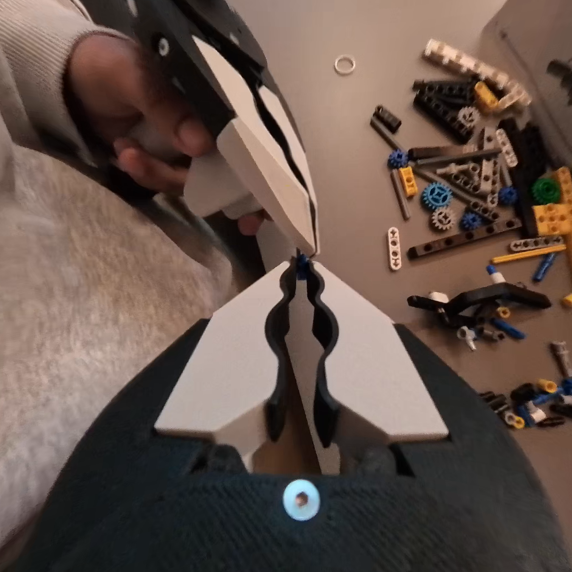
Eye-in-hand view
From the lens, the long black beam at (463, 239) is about 21 centimetres away.
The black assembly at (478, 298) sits 19 centimetres from the camera.
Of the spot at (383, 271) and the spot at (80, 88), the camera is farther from the spot at (383, 271).
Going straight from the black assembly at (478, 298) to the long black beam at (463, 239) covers 5 centimetres.
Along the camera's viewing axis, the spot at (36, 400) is 14 centimetres out.
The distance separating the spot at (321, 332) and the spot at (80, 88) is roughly 19 centimetres.
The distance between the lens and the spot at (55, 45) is 16 centimetres.
